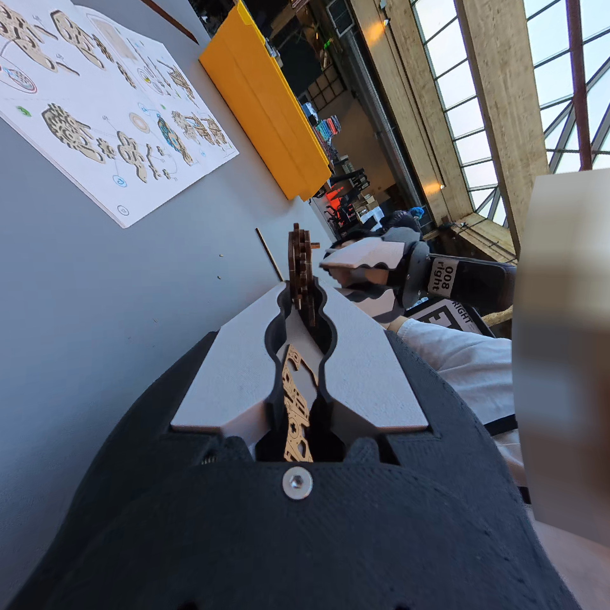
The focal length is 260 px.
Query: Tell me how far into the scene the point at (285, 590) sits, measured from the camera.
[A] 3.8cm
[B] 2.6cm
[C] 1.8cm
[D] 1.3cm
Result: [A]
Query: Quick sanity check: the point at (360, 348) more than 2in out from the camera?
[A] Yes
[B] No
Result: [A]
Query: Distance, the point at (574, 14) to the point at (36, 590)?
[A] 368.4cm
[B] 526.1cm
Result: [B]
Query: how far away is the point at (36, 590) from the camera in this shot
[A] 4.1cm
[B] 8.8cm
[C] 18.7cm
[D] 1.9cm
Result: [A]
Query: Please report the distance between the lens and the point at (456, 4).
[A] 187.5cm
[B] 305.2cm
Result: [B]
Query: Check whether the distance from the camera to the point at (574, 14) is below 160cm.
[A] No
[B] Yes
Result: [A]
